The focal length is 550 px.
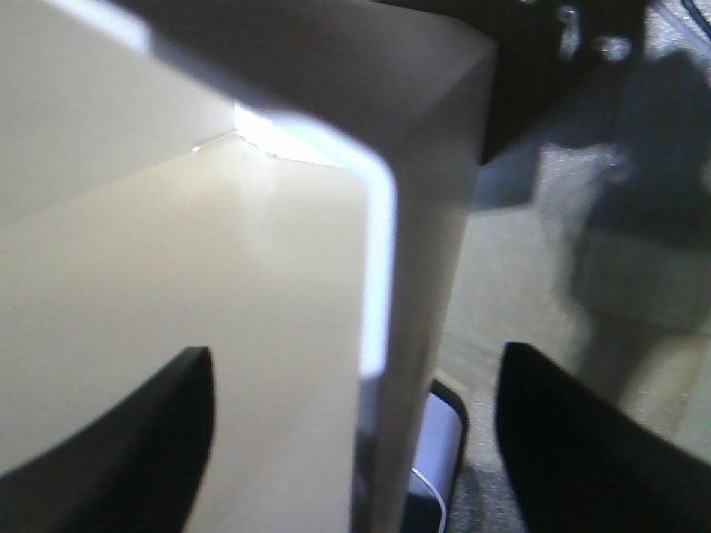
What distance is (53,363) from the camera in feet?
0.907

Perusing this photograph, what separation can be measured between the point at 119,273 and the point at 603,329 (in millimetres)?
484

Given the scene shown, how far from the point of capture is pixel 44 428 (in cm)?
24.1

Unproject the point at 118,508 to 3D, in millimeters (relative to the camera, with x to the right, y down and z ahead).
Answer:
(-36, 39, 84)

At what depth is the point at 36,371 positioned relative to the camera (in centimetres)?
26.8

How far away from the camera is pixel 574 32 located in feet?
1.778

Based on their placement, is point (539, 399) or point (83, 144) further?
point (83, 144)

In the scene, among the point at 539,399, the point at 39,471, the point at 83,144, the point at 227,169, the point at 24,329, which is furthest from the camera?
the point at 227,169

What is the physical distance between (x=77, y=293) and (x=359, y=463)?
0.814 ft

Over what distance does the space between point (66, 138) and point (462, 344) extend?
1.496 feet

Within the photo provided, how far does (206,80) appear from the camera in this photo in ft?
0.409

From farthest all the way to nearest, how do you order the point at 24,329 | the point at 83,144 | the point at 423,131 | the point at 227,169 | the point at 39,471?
the point at 227,169 > the point at 83,144 > the point at 24,329 > the point at 423,131 > the point at 39,471

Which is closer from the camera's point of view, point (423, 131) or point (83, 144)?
point (423, 131)

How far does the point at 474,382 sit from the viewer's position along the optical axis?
0.655 m

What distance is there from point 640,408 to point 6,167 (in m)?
0.626

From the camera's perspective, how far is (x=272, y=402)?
0.273 metres

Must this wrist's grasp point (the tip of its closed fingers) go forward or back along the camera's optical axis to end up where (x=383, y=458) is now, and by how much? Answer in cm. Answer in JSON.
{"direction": "forward", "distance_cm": 3.5}

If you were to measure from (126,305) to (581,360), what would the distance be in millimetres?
487

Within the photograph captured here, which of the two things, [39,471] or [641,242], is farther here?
[641,242]

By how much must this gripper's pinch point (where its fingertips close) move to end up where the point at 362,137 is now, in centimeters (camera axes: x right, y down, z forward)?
(0.1, -5.5, 0.1)

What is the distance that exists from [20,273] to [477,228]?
0.420 m

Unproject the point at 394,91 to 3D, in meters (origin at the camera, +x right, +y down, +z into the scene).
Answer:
(0.013, -0.054, 0.187)

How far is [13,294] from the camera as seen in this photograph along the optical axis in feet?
1.053

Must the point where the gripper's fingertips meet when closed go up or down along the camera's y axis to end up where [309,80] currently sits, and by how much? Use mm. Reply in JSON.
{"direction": "up", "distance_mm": 75}

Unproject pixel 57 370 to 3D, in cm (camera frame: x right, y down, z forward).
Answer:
(-14.8, 5.9, 27.3)

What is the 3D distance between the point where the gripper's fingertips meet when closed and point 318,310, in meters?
0.240

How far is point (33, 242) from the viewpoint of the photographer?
0.372 m
